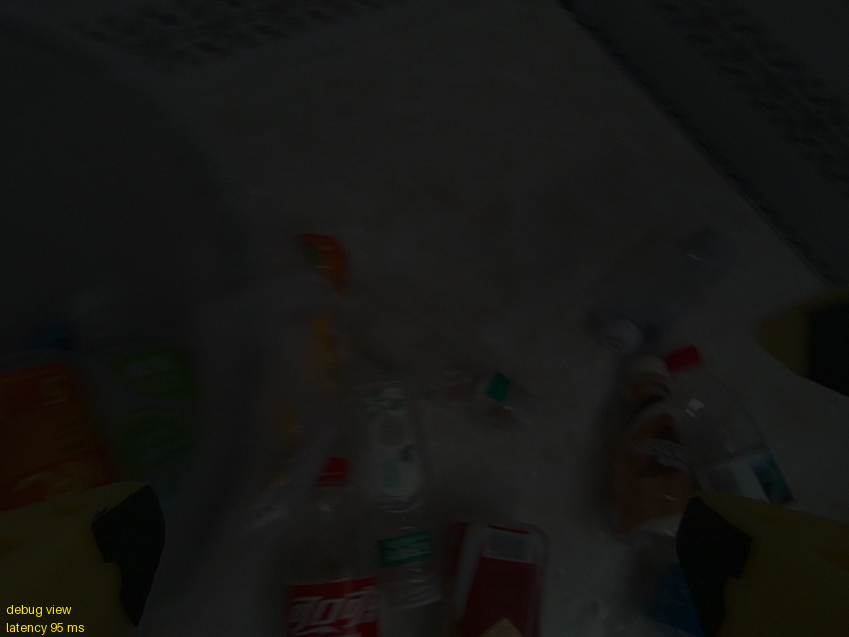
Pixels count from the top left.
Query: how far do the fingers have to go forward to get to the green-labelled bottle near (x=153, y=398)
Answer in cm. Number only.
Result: 17.5
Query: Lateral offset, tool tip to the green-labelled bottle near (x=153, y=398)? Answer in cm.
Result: left 15.1
